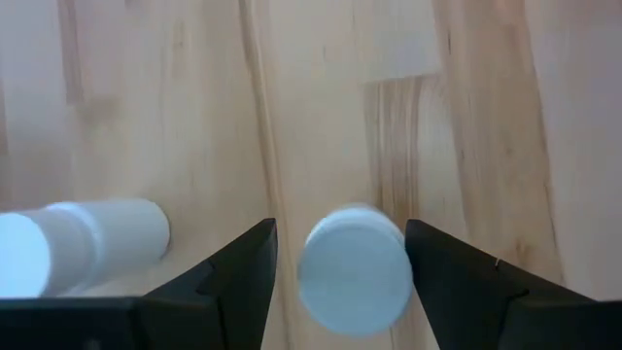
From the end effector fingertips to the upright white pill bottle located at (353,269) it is 1.4 centimeters.
